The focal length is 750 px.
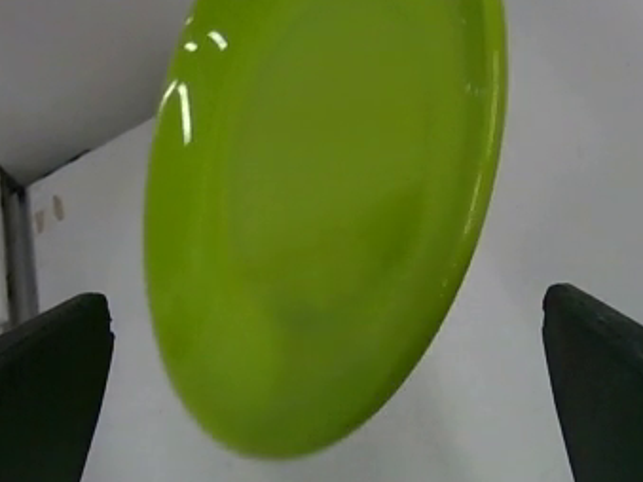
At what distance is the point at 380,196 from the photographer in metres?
0.166

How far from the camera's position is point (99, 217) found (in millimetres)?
613

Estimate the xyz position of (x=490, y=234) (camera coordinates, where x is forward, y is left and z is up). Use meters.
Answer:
(0.467, -0.106, 0.004)

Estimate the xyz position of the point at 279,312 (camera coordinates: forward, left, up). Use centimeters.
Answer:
(19.0, 1.0, -1.8)

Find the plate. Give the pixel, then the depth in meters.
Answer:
(321, 137), 0.191 meters

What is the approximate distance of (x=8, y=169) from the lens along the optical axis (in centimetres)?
71.9

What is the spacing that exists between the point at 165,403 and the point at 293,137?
333 mm

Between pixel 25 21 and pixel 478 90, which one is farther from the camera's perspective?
pixel 25 21

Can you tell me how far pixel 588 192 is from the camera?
1.493ft

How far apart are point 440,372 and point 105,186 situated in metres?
0.342

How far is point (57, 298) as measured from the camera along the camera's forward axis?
583mm

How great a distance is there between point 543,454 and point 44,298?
39.1 cm

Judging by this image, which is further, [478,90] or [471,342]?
[471,342]

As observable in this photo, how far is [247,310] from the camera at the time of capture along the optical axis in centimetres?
20.2

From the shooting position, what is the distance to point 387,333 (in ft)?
0.477

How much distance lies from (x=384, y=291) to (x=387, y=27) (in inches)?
2.52

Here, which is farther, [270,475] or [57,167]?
[57,167]

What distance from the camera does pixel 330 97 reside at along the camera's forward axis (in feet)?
0.624
